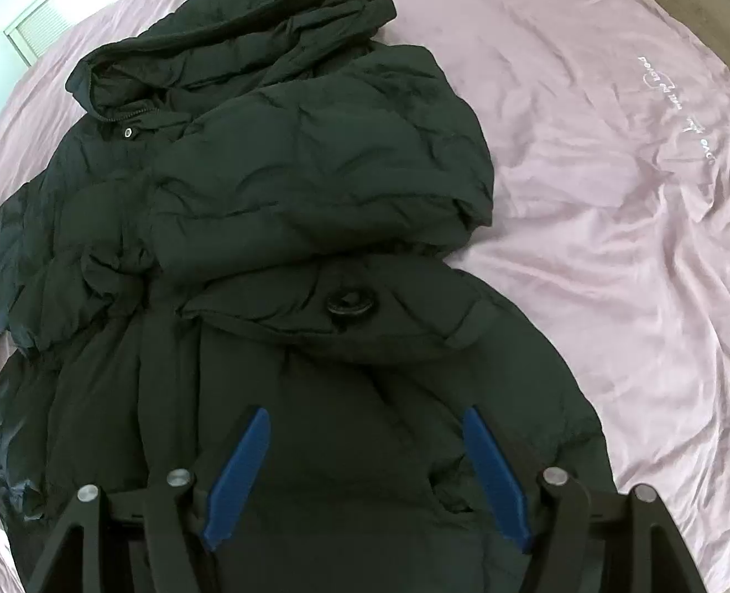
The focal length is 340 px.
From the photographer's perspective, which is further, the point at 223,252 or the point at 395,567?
the point at 223,252

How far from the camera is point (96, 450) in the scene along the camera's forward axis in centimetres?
17.1

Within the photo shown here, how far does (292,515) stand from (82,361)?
0.669ft

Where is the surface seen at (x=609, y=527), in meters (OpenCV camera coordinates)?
(0.061, 0.056, 0.054)

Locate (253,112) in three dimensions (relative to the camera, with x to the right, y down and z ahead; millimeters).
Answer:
(-87, -145, 232)

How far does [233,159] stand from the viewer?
22.3 cm

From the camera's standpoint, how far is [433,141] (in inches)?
9.16

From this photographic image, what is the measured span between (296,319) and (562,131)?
0.344m

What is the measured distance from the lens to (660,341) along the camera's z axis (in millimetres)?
231

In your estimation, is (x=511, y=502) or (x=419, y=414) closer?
(x=511, y=502)

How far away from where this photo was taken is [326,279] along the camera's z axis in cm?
21.4

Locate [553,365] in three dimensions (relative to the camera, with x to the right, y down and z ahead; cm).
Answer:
(12.3, 4.4, 19.9)

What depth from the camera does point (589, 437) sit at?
6.76 inches

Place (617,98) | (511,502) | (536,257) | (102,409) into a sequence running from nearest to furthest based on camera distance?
(511,502)
(102,409)
(536,257)
(617,98)

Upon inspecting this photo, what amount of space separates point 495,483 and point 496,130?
33.3cm

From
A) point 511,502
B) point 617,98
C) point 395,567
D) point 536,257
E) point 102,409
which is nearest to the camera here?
point 511,502

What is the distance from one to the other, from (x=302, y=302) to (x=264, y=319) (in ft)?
0.082

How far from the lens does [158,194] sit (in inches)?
9.36

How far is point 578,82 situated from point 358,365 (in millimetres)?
462

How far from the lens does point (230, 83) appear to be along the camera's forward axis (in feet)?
1.040

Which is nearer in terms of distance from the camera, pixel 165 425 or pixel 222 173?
pixel 165 425

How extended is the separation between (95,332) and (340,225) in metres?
0.218

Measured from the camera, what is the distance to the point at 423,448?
0.614 ft
